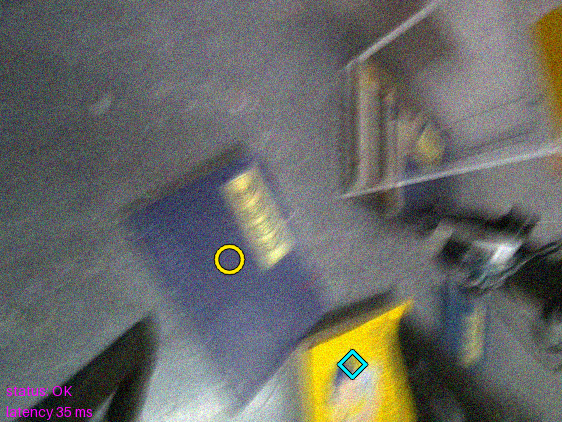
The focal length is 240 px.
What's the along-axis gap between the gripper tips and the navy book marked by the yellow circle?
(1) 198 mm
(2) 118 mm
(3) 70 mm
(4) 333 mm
(2)

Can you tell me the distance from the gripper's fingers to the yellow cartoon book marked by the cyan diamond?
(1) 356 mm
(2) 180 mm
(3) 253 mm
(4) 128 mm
(3)

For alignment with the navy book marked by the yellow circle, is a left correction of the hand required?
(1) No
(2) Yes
(2)

